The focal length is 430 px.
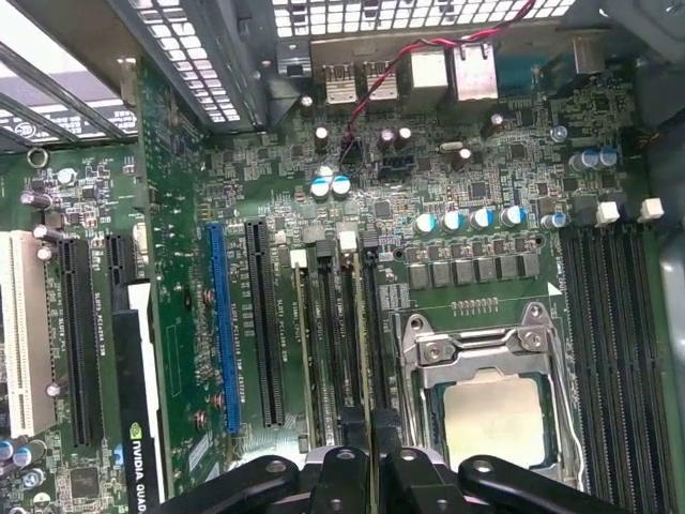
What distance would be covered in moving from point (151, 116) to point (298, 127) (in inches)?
3.09

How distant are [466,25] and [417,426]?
0.167m

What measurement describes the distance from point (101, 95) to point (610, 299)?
254mm

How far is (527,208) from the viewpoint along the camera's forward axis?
19.7cm

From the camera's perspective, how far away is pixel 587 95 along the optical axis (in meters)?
0.201

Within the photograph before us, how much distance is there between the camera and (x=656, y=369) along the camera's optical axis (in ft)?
0.635

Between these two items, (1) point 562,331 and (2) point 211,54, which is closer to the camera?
(2) point 211,54

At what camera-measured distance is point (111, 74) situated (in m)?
0.132

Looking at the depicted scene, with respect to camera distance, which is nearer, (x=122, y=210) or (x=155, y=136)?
(x=155, y=136)

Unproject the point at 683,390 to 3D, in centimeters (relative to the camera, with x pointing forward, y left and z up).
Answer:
(19.4, -15.8, -5.9)

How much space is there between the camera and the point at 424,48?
6.68 inches

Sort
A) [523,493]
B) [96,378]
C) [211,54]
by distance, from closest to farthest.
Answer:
1. [523,493]
2. [211,54]
3. [96,378]

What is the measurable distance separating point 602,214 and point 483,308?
6.4 cm

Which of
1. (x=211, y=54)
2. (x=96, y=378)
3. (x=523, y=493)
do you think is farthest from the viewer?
(x=96, y=378)

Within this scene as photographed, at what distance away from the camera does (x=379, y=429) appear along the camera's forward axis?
14.0 centimetres

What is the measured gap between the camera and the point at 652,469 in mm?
191

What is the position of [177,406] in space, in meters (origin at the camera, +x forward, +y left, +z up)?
(0.128, 0.050, -0.043)

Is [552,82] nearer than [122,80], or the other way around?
[122,80]

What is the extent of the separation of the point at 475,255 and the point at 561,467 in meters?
0.102

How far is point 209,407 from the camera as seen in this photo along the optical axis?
0.511ft

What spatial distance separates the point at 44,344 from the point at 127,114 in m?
0.105

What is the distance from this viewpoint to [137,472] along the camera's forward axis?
0.120 m

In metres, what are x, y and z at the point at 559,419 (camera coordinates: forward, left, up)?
(0.190, -0.099, -0.070)
